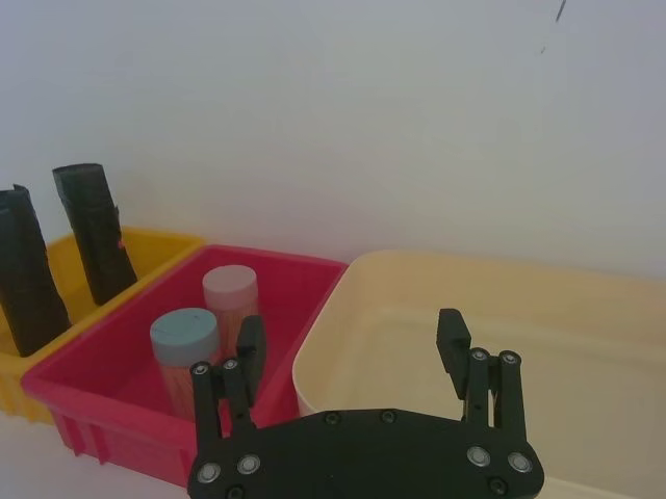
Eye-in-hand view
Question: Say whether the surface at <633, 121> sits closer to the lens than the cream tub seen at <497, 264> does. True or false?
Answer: true

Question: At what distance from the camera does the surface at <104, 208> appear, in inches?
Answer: roughly 17.1 in

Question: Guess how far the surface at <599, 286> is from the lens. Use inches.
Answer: roughly 15.6 in

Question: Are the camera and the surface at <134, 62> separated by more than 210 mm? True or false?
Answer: true

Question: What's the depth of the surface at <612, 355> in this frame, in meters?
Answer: roughly 0.402 m

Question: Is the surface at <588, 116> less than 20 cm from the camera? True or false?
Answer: false

